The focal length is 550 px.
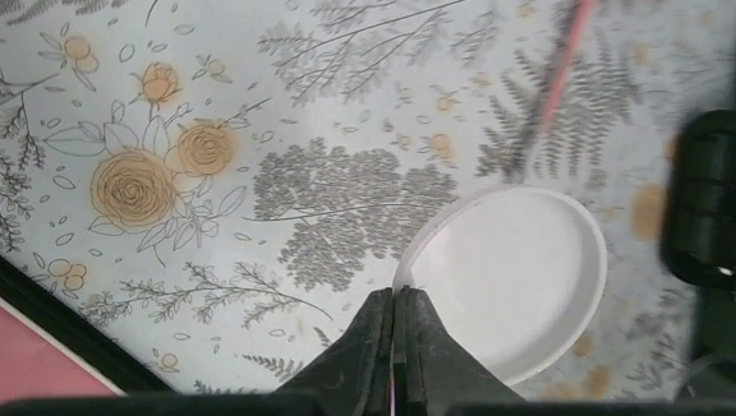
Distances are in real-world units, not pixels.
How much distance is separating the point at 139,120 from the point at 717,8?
440 millimetres

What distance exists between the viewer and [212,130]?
0.988 ft

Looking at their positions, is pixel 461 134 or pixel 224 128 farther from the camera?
pixel 461 134

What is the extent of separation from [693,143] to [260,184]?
13.09 inches

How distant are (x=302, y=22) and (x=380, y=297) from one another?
22.7 centimetres

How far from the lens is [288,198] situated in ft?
1.042

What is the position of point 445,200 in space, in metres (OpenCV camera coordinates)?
(0.051, -0.004, 0.354)

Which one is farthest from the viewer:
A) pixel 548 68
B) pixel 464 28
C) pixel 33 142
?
pixel 548 68

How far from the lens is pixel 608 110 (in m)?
0.397

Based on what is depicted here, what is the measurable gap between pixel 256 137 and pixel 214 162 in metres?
0.027

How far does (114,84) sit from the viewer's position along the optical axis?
0.931ft

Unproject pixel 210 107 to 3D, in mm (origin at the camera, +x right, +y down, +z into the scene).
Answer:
(-83, -53, 300)

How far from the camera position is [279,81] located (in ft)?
1.023

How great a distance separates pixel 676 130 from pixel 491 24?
7.40 inches

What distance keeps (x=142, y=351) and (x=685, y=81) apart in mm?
432

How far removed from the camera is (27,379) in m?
0.265

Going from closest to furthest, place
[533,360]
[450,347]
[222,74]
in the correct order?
1. [450,347]
2. [533,360]
3. [222,74]

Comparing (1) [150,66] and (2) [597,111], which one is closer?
(1) [150,66]

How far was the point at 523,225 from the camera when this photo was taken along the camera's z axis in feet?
0.565

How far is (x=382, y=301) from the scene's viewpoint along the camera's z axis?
0.125 m

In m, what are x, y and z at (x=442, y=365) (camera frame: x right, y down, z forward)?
(0.012, 0.026, 0.087)

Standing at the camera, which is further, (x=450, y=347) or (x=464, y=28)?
(x=464, y=28)

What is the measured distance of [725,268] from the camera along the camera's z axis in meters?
0.409
